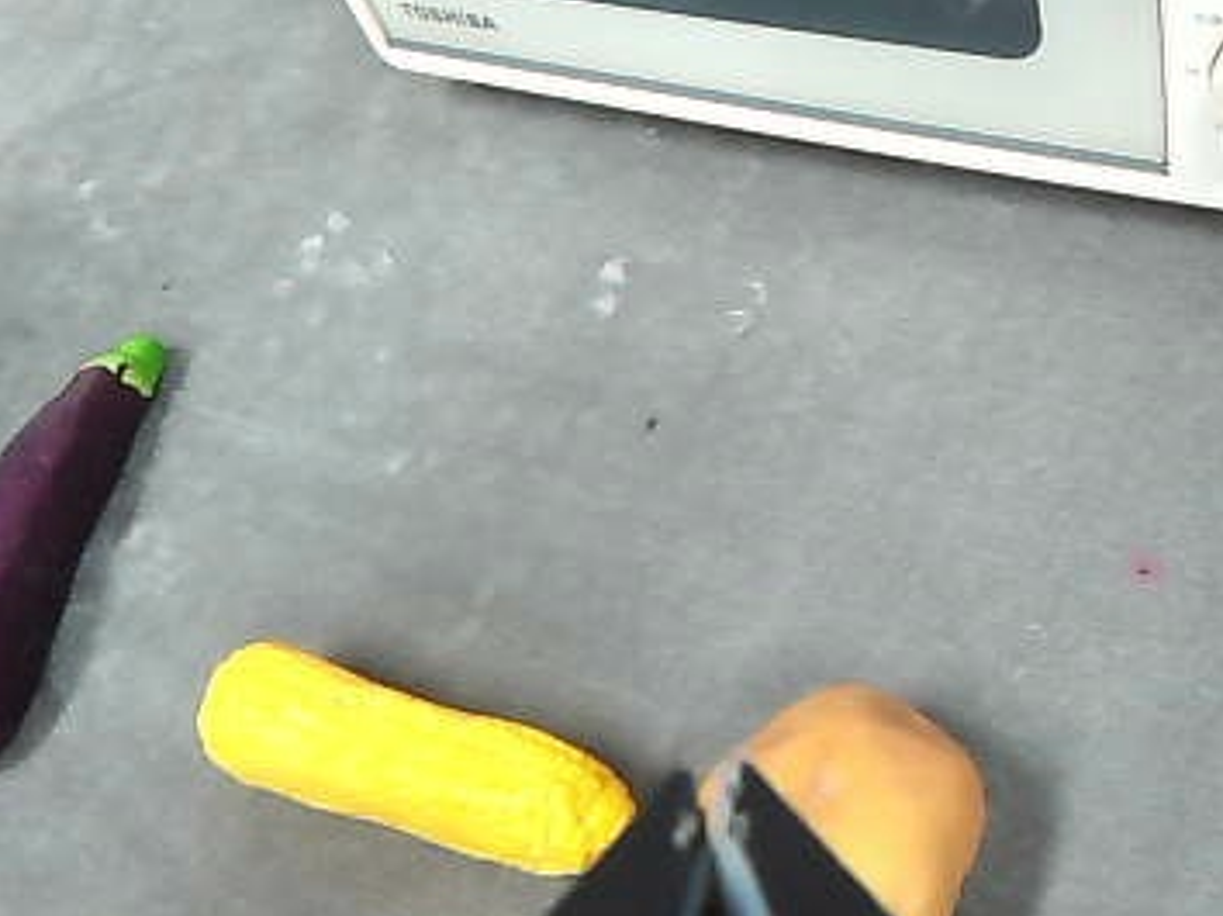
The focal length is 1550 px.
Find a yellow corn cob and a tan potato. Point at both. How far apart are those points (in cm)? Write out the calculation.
Yellow corn cob: at (298, 727), depth ≈ 41.5 cm
Tan potato: at (882, 786), depth ≈ 34.6 cm
Difference in the image plane ≈ 14.8 cm
Depth difference = 41.5 − 34.6 = 6.9 cm
Straight-line distance = √(difference in the image plane² + depth difference²) = √(14.8² + 6.9²) = 16.3 cm
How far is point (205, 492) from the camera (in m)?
0.52
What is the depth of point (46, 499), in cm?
49.8
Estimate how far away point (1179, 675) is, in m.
0.40
